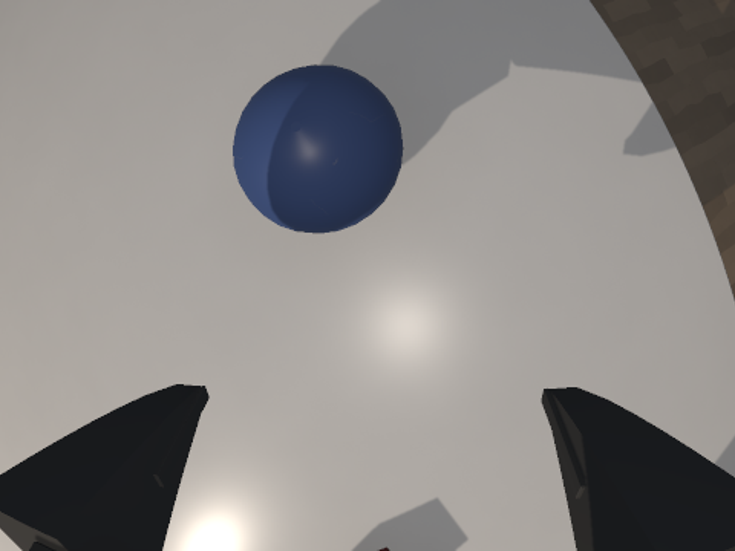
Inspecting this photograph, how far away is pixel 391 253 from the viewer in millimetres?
164

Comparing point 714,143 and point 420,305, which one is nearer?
point 420,305

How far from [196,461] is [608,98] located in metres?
0.26

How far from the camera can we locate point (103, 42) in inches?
6.71

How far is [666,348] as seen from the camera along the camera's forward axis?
6.10 inches

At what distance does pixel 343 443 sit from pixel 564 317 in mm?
108

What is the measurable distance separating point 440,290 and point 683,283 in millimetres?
115

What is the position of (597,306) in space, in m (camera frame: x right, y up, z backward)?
(0.096, -0.013, -0.157)

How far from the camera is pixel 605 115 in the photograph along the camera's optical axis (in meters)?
0.15

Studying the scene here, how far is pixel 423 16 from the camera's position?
155 mm

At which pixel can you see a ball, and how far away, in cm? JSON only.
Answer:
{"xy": [317, 149], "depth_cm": 10.8}

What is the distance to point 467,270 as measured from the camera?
0.530 ft

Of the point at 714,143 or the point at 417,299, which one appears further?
the point at 714,143

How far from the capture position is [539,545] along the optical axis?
168mm

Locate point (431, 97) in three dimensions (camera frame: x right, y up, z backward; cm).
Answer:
(2.5, 7.2, -15.8)

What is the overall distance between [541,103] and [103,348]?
233 millimetres

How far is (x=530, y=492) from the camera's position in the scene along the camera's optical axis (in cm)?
16.6
